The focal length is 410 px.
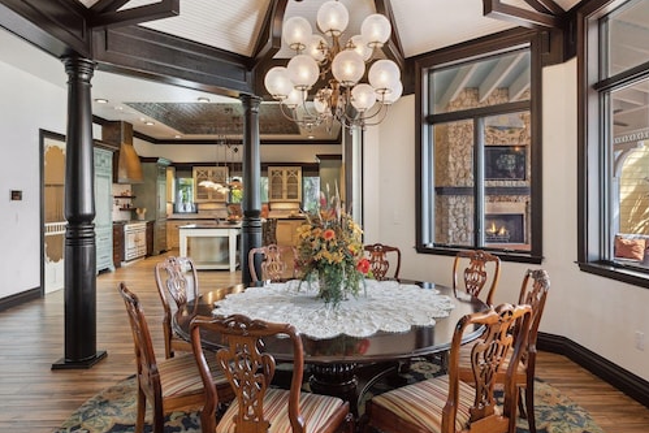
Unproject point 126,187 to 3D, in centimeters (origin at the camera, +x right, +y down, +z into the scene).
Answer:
(-474, -70, 994)

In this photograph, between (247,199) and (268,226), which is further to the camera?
(268,226)

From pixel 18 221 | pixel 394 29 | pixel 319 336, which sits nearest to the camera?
pixel 319 336

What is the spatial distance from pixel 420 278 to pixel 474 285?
5.16ft

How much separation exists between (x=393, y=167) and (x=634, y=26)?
103 inches

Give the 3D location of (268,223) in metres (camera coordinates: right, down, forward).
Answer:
(-1.41, 0.16, 10.48)

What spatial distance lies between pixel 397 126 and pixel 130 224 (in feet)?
21.8

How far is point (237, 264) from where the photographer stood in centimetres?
865

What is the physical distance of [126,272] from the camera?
8032 millimetres

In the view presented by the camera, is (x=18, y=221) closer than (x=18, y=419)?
No

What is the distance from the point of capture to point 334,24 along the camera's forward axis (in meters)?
2.75

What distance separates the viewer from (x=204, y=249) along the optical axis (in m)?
8.17

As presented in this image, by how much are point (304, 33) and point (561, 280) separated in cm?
301

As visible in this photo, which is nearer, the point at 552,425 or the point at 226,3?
the point at 552,425

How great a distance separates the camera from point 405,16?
416cm

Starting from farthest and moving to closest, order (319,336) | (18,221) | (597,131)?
(18,221) → (597,131) → (319,336)

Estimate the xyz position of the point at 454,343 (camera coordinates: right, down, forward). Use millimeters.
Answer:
(498, 486, 1573)

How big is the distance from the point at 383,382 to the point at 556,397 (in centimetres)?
118

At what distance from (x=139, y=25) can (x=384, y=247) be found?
302 cm

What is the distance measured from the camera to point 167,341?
283 centimetres

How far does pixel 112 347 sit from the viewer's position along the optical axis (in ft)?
12.8

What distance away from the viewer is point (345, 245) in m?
2.38

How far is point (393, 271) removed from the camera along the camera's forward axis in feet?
16.8
